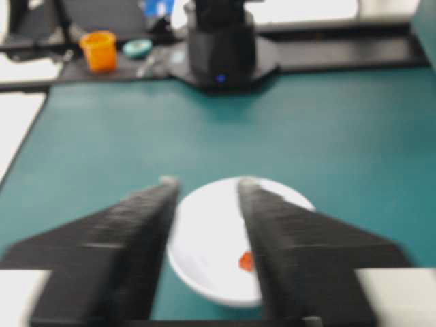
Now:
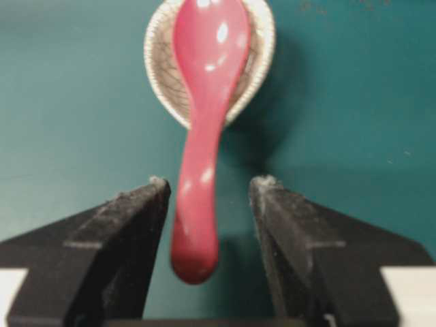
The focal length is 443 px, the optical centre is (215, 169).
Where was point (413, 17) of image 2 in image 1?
out of view
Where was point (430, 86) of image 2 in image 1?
out of view
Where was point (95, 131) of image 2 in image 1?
out of view
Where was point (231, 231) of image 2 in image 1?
out of view
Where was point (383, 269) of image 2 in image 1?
on the gripper
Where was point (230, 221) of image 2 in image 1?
out of view
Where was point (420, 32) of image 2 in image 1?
out of view
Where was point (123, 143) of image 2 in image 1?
out of view
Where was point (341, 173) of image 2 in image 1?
out of view
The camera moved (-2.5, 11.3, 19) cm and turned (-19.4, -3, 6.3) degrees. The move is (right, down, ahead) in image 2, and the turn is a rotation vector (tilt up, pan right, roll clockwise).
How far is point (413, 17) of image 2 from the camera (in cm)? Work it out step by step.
Same point in image 1: out of view, so can't triangulate
Depth ≈ 23.2 cm
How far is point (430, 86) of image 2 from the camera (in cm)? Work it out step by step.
Same point in image 1: out of view, so can't triangulate
Depth ≈ 21.0 cm
